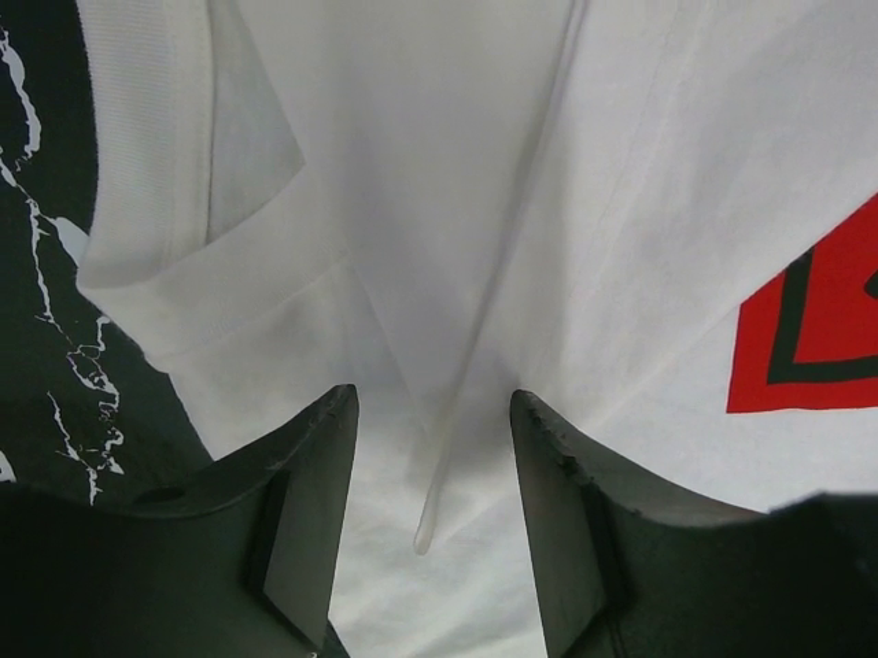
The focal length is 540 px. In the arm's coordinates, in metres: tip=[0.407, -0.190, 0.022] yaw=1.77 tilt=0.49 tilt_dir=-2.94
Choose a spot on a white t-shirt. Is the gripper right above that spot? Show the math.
White t-shirt: pixel (541, 198)
Where the gripper would land: (434, 388)
Error right in the image ≈ 0.027 m
Error up in the image ≈ 0.056 m
Image right, in the arm's axes = (cos(yaw), sin(yaw)) = (cos(1.77), sin(1.77)) = (-0.198, 0.980)
Image up, in the arm's axes = (-sin(yaw), cos(yaw)) = (-0.980, -0.198)
Move = error right * image right + error up * image up = 0.027 * (-0.198, 0.980) + 0.056 * (-0.980, -0.198) = (-0.060, 0.015) m
Target = tip + move = (0.407, -0.190) + (-0.060, 0.015) = (0.347, -0.175) m
Length of the move = sqrt((-0.060)^2 + 0.015^2) = 0.062 m
Lined up (within 0.02 m)? 0.062 >= 0.02, so no
